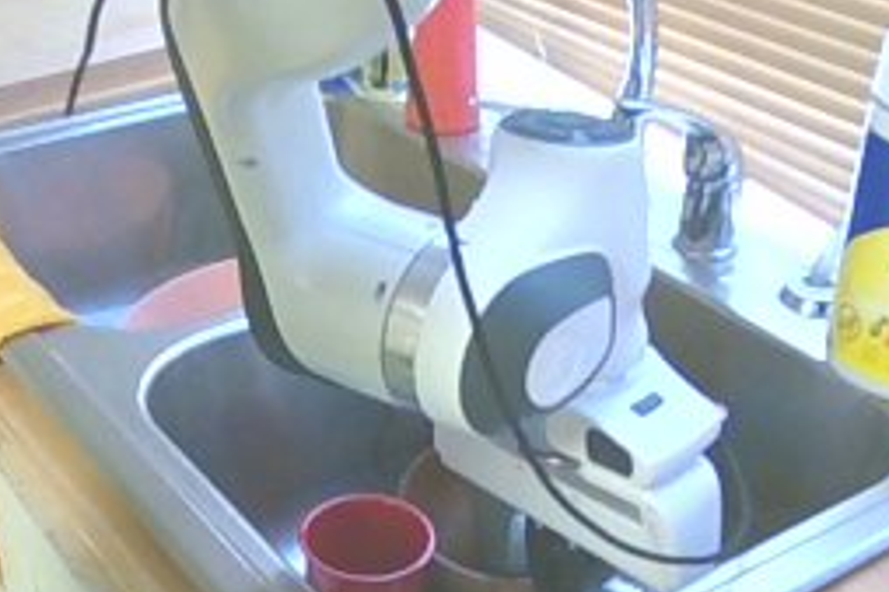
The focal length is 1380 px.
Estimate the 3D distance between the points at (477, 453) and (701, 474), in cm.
15.7
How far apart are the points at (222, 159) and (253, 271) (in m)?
0.072
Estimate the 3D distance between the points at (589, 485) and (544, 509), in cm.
4.8
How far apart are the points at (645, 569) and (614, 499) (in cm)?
4.3
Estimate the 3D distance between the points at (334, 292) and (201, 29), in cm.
16.1
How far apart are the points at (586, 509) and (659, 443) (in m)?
0.085
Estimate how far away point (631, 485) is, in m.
0.734
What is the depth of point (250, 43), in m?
0.504
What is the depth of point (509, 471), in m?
0.829
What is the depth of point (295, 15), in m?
0.475
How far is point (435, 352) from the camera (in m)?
0.631
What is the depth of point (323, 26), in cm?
47.8
